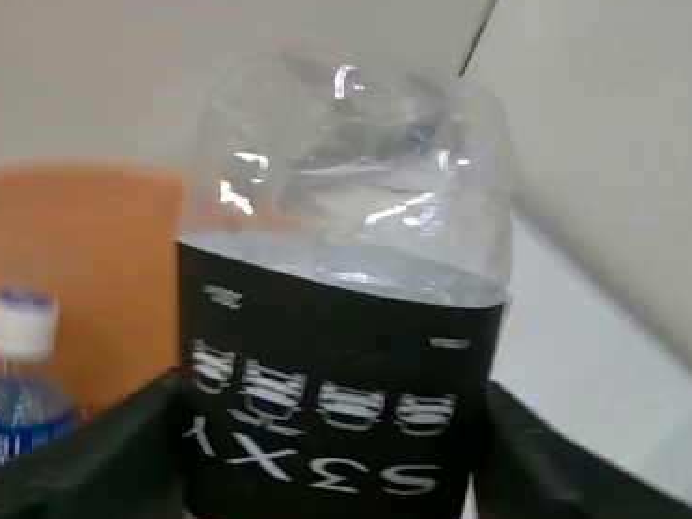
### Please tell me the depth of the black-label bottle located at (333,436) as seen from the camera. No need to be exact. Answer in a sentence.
From where the picture was taken, the black-label bottle located at (333,436) is about 114 mm away.

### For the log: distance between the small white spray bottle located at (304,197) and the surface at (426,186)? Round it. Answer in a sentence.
I don't see any small white spray bottle in this image.

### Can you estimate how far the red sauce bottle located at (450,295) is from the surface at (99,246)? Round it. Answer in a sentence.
I can't see the red sauce bottle here.

